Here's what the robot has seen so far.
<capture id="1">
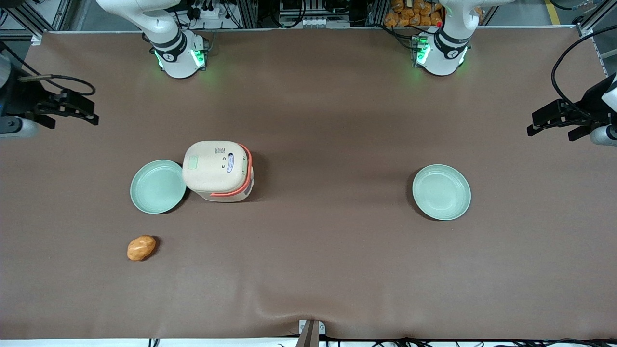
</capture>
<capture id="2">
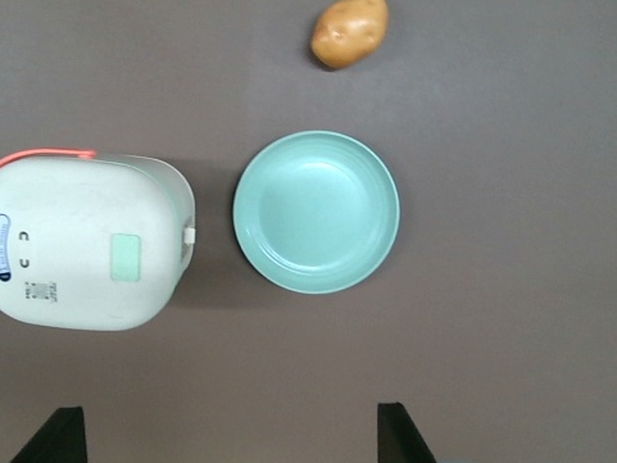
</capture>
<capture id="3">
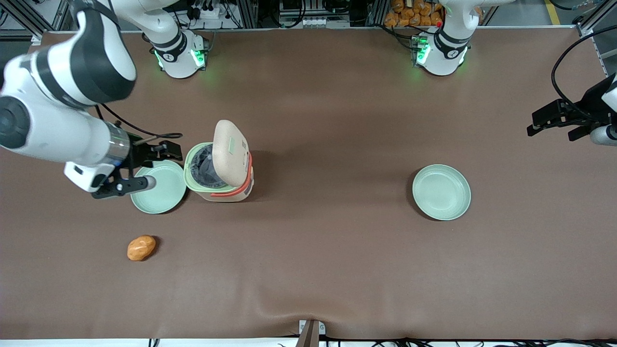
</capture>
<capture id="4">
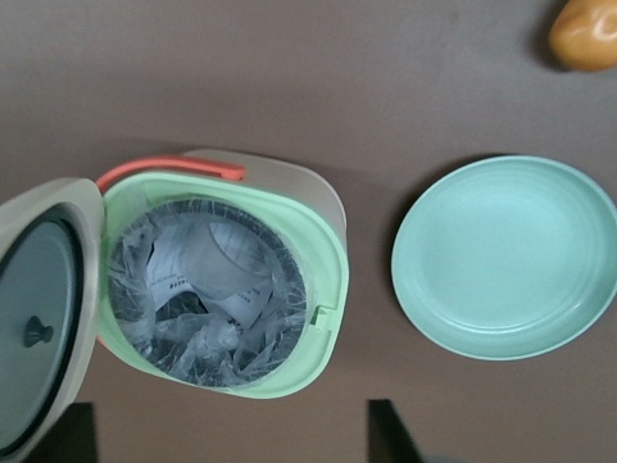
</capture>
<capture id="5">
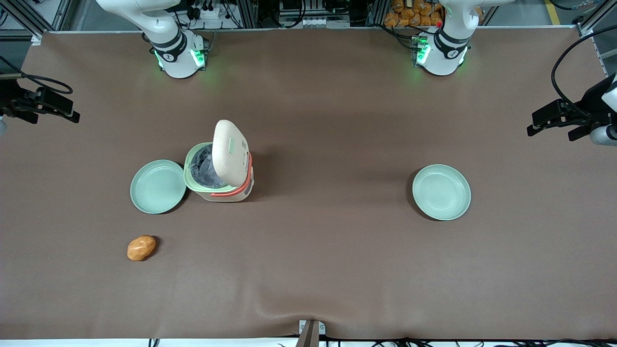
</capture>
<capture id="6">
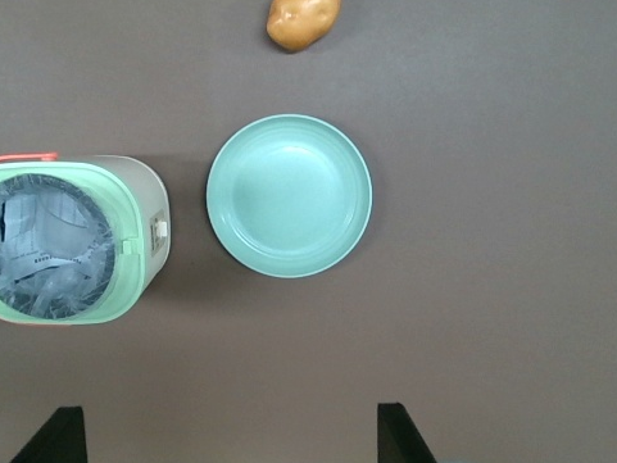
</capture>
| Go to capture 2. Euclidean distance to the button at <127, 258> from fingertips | 32 centimetres |
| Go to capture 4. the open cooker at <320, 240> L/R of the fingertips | Right |
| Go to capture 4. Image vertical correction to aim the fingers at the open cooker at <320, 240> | Up |
